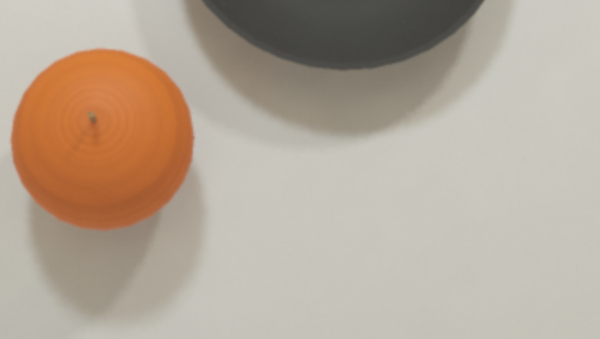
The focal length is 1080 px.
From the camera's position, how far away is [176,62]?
49.3 cm

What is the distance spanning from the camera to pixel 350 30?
0.49 metres

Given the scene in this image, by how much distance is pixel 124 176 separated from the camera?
0.42 m

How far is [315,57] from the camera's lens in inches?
18.49

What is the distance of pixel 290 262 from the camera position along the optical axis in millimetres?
481

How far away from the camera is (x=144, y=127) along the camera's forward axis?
0.42 metres
